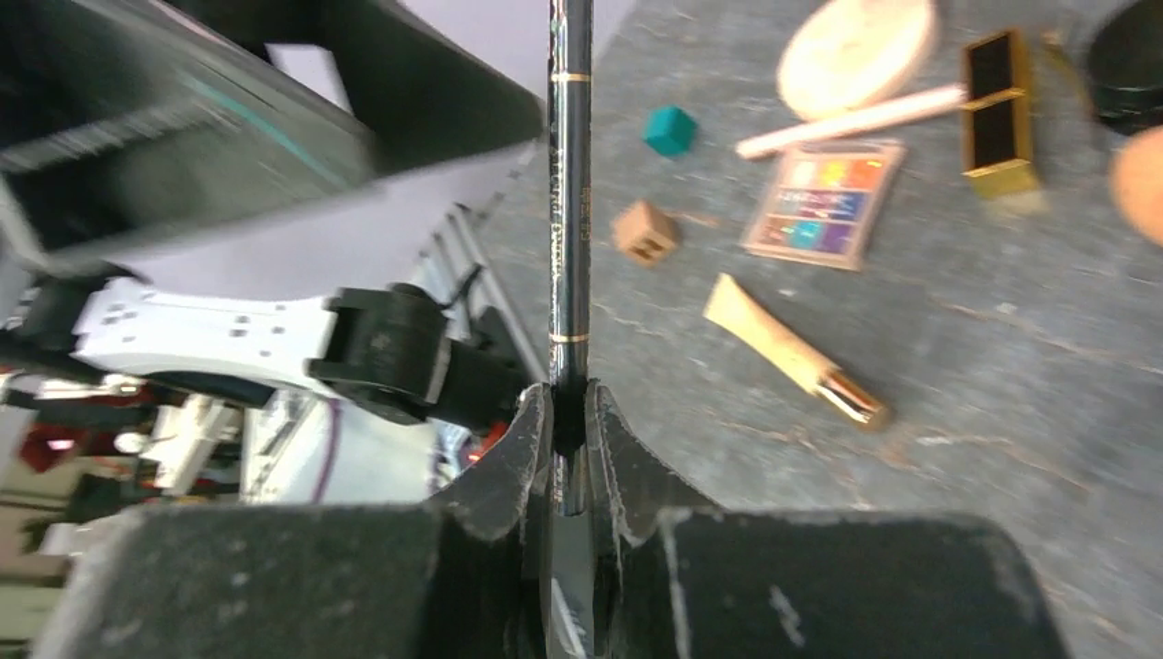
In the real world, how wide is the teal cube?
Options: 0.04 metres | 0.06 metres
0.04 metres
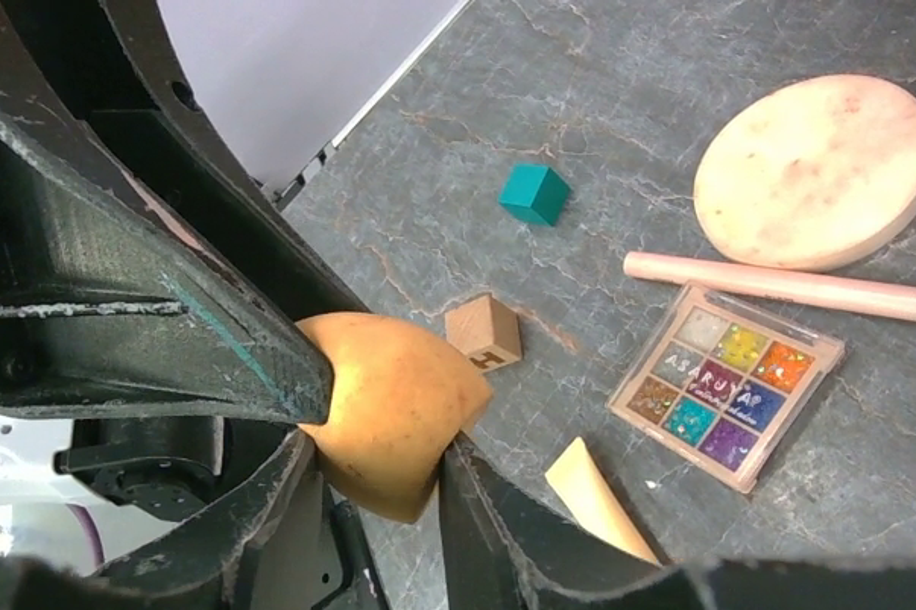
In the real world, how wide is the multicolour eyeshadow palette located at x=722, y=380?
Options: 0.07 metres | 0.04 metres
0.07 metres
